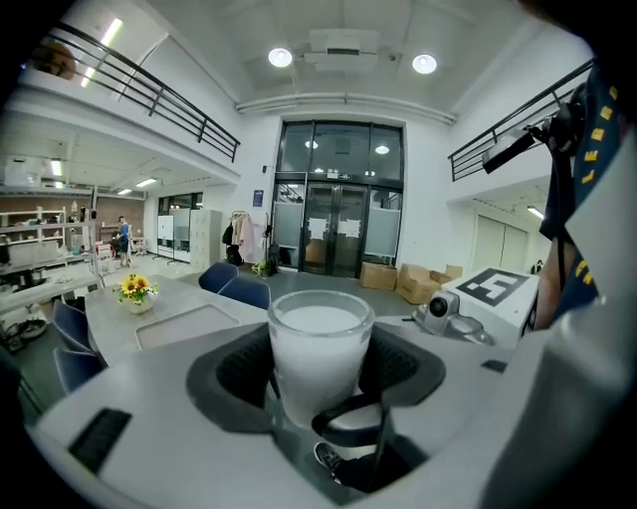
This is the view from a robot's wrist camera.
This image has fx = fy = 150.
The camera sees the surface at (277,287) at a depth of 2.94 meters.
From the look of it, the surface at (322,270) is 4.12 meters from the camera.
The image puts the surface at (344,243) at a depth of 3.97 meters.
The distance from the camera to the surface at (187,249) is 4.49 meters.
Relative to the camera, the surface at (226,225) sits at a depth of 3.96 meters.
